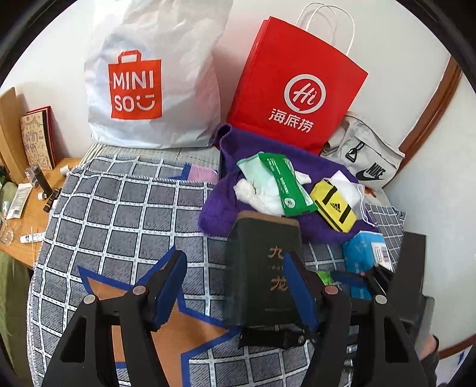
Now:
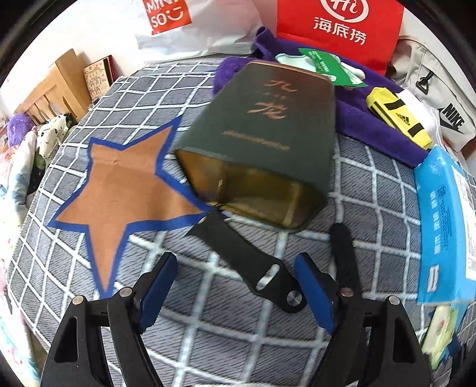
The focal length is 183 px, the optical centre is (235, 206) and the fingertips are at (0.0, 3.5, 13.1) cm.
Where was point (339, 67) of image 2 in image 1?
[294, 182]
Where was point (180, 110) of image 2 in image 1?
[170, 240]
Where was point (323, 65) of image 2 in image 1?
[283, 184]
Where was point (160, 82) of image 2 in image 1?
[128, 189]
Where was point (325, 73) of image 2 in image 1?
[286, 197]
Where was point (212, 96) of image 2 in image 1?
[198, 227]
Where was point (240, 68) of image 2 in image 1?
[230, 211]
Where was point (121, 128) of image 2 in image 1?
[114, 259]
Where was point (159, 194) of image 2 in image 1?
[193, 325]
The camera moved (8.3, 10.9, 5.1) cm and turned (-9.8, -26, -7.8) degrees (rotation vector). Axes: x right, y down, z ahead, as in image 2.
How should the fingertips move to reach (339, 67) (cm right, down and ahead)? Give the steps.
Match in image 1: (294, 182)
Lens distortion: too large to triangulate
Depth by eye ~ 13.8 cm
Right of the camera ~ 11.9 cm
Down from the camera ~ -16.0 cm
From the fingertips = (right, down, depth) - fingertips = (11.9, -16.0, 13.8) - (0.0, 3.5, 13.1) = (11.9, -19.5, 0.7) cm
Between the fingers? no
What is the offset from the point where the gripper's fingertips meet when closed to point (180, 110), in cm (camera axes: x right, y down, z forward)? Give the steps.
Match in image 1: (170, 240)
Lens distortion: too large to triangulate
Depth by eye ~ 18.1 cm
Right of the camera ~ -6.2 cm
Down from the camera ~ -10.9 cm
From the fingertips = (right, down, depth) - fingertips = (-6.2, -10.9, 18.1) - (0.0, 3.5, 13.1) = (-6.2, -14.4, 5.0) cm
Between the fingers? no
